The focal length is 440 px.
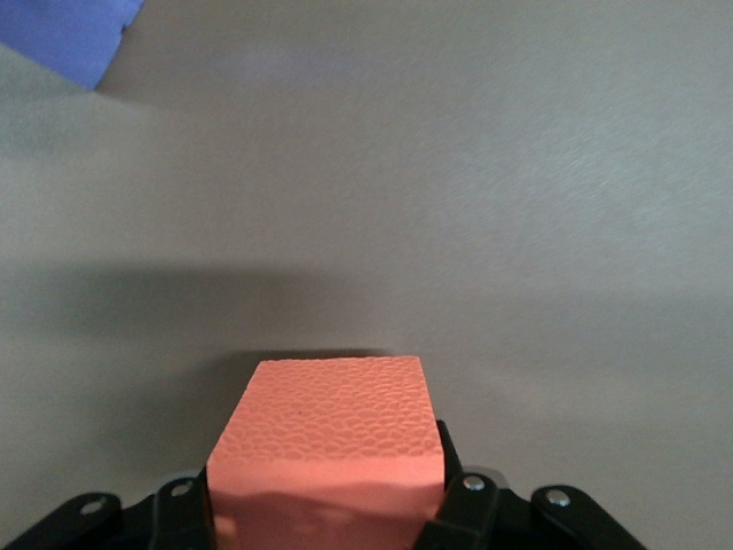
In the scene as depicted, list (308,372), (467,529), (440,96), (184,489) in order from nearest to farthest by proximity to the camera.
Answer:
(467,529) → (184,489) → (308,372) → (440,96)

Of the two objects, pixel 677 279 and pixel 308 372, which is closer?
pixel 308 372

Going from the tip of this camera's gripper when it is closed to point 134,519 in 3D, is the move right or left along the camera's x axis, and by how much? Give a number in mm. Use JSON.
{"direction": "left", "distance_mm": 47}

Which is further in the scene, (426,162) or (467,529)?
(426,162)

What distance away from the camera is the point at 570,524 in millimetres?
96

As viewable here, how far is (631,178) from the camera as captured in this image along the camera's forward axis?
181mm

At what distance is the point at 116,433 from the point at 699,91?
286 millimetres

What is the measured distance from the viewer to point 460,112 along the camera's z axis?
17.9cm

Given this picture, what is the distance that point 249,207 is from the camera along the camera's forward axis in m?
0.186

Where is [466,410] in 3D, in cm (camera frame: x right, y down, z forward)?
(4.2, 5.8, 19.3)

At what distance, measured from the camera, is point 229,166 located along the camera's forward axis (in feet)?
0.605

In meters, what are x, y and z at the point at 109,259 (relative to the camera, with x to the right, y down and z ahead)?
(-0.111, -0.007, 0.189)

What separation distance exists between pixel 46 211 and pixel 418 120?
0.162 meters

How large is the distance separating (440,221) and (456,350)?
5.5cm

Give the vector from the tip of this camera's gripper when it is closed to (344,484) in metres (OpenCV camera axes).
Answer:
(0.004, -0.007, -0.050)

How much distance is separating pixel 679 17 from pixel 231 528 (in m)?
0.237

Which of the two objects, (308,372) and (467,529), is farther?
(308,372)

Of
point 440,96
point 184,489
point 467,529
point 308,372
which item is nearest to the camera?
point 467,529

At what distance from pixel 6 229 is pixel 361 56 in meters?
0.167

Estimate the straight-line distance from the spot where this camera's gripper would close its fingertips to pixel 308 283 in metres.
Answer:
0.064

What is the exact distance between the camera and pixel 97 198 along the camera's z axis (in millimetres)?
186

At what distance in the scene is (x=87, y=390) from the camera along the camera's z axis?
0.195 meters

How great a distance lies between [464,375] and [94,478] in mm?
176

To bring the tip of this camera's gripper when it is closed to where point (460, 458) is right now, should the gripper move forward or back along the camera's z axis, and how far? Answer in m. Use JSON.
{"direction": "forward", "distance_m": 0.032}

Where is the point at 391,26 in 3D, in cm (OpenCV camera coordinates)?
(0.9, -10.0, 17.6)

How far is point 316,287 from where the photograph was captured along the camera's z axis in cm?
18.9

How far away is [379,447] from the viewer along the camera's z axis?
0.118 m
